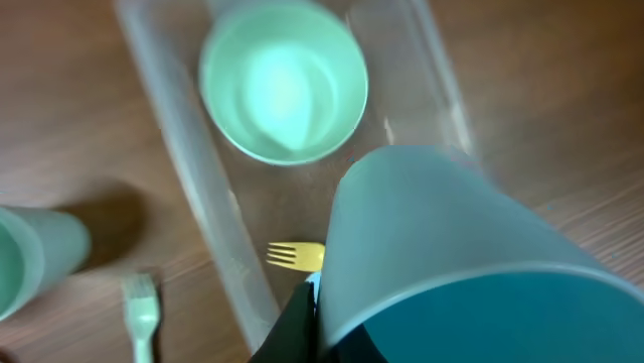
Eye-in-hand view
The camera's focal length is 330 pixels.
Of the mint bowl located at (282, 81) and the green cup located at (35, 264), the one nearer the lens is the green cup.
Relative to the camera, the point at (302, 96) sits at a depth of 286 mm.
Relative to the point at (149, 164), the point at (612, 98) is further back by 82 mm.
